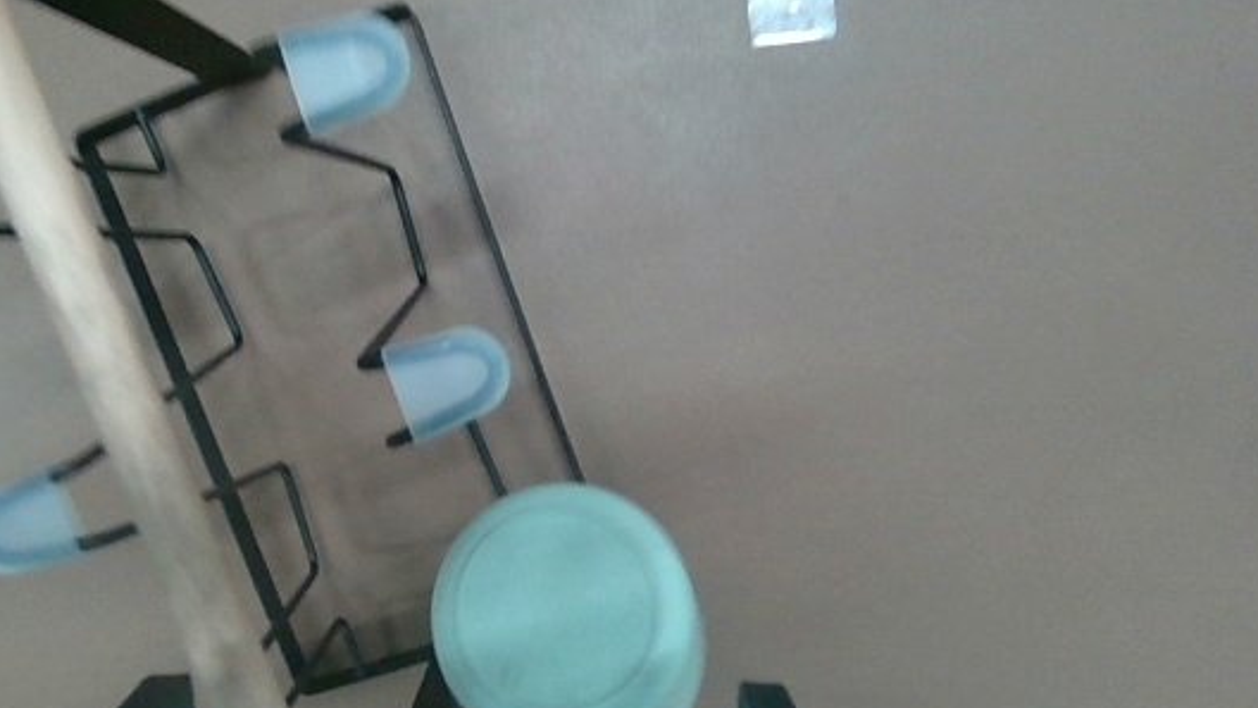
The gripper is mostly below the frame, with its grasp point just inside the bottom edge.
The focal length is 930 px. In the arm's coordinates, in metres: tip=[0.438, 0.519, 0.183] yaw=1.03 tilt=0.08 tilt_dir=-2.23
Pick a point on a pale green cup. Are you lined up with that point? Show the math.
Pale green cup: pixel (568, 630)
Going straight down, the gripper lands at: (507, 584)
Gap right in the picture ~ 0.015 m
Gap up in the picture ~ -0.011 m
Picture right, in the arm's axes = (cos(yaw), sin(yaw)) = (cos(1.03), sin(1.03)) = (0.515, 0.857)
Picture up, in the arm's axes = (-sin(yaw), cos(yaw)) = (-0.857, 0.515)
Move = gap right * picture right + gap up * picture up = 0.015 * (0.515, 0.857) + (-0.011) * (-0.857, 0.515) = (0.017, 0.007) m
Target = tip + move = (0.438, 0.519) + (0.017, 0.007) = (0.455, 0.526) m
Distance to move = sqrt(0.017**2 + 0.007**2) = 0.018 m
Lined up (within 0.02 m)? 0.018 < 0.02, so yes
